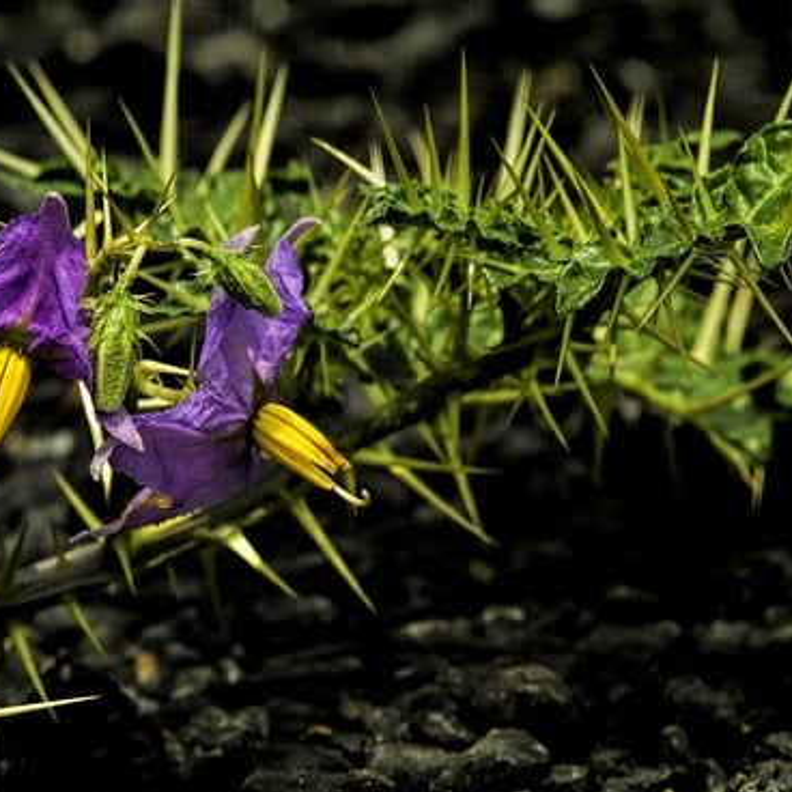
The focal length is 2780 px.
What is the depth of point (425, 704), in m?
0.281
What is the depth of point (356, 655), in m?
0.294
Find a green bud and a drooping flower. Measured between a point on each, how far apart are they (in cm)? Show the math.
Green bud: at (115, 347), depth ≈ 22.0 cm
Drooping flower: at (229, 407), depth ≈ 23.8 cm
Gap in the image plane ≈ 1.0 cm
Depth gap = 23.8 − 22.0 = 1.8 cm
Total distance = √(gap in the image plane² + depth gap²) = √(1.0² + 1.8²) = 2.1 cm
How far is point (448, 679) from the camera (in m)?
0.286
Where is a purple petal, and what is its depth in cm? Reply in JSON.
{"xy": [22, 289], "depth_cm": 23.3}
